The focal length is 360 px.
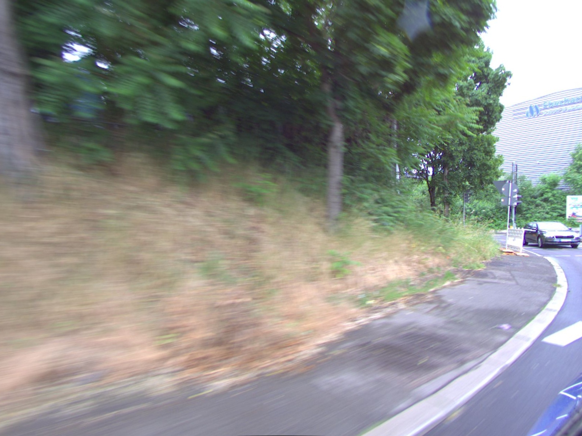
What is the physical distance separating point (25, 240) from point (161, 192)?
2.17 meters

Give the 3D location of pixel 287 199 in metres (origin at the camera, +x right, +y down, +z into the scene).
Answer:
(-0.06, -0.35, 6.98)

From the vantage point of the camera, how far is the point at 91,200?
501cm

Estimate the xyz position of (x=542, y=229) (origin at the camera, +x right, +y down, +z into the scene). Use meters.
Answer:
(14.53, 0.61, 21.32)

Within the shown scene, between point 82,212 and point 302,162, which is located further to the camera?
point 302,162

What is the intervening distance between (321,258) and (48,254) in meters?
3.70

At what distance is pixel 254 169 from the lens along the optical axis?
8.03 m

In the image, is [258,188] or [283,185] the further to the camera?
[283,185]

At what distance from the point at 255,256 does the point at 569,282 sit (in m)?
7.99

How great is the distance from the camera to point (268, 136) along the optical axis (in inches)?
328

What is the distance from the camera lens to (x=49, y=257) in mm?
3828

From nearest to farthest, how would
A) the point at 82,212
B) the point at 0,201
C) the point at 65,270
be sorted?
the point at 65,270 → the point at 0,201 → the point at 82,212

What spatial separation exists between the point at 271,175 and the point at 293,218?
3.05 ft

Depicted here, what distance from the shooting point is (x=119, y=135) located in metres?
6.10

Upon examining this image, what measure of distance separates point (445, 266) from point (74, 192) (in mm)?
8624

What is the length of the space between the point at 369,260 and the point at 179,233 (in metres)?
3.65

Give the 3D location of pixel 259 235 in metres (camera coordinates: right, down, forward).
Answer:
(-0.54, 0.29, 6.15)

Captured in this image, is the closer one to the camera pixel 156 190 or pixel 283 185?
pixel 156 190

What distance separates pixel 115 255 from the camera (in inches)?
166

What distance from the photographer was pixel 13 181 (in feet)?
14.6

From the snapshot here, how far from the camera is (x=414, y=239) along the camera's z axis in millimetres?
8907

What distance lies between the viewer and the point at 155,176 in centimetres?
604

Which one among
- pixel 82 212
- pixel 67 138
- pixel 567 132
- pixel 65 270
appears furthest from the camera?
pixel 567 132
